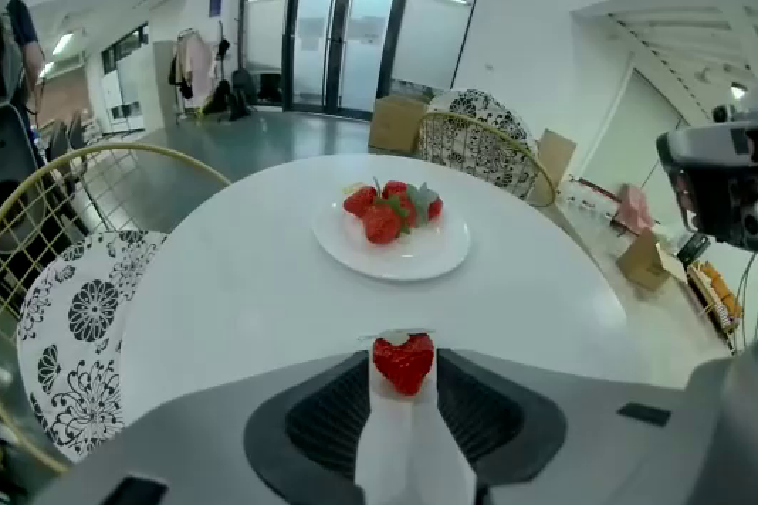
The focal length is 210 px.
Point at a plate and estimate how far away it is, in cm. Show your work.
Location: (427, 265)
Edges: (314, 237), (469, 248)
Span in the image = √((469 - 314)² + (248 - 237)²) = 155 px
Actual span ≈ 13.7 cm
Depth = focal length × actual span / span in the image = 210 × 13.7 / 155 = 18.6 cm
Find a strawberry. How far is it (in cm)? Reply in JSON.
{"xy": [402, 365], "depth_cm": 9.6}
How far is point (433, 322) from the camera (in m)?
0.14
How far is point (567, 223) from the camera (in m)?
2.30
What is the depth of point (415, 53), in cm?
237.8
